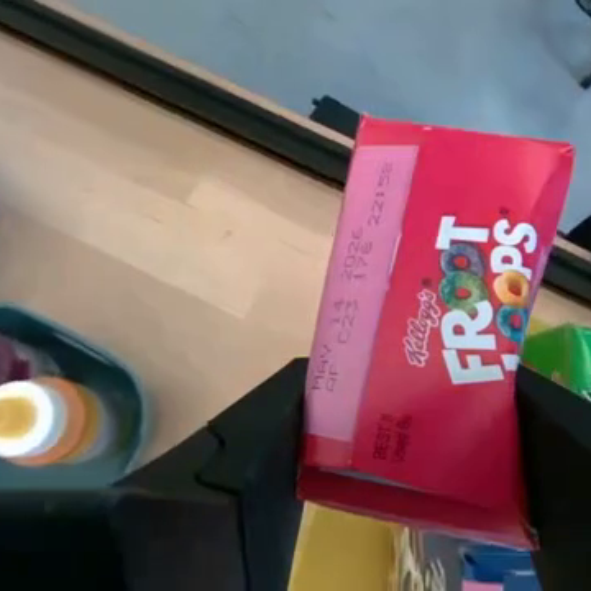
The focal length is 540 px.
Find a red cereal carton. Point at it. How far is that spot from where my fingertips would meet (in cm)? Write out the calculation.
Where the fingertips would meet: at (409, 383), depth: about 10.9 cm
Red cereal carton: at (448, 220), depth: about 9.3 cm
Forward = object depth - fingertip depth = 9.3 - 10.9 = -1.6 cm
Right of the fingertips: about 0.5 cm
Down from the fingertips: about -3.1 cm
Total distance = sqrt(forward^2 + right^2 + down^2) = sqrt((-1.6)^2 + 0.5^2 + (-3.1)^2) = 3.5 cm
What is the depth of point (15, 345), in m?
0.23
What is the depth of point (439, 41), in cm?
142.4
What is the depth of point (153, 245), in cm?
31.5
